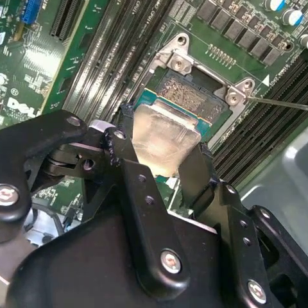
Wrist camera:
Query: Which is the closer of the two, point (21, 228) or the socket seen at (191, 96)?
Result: point (21, 228)
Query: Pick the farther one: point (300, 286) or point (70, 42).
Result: point (70, 42)
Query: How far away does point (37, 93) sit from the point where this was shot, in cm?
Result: 17.7
